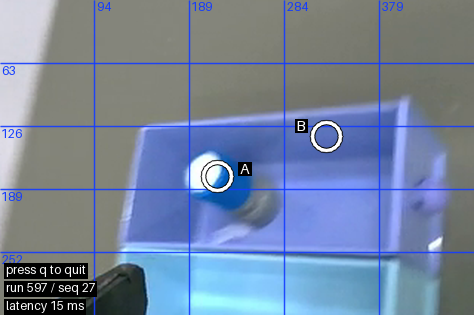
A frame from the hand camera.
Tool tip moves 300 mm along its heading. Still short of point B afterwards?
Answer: No.
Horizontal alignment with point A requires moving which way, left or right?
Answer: Should be left.
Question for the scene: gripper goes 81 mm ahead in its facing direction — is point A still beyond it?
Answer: Yes.
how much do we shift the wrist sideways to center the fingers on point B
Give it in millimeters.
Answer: Around 9 mm right.
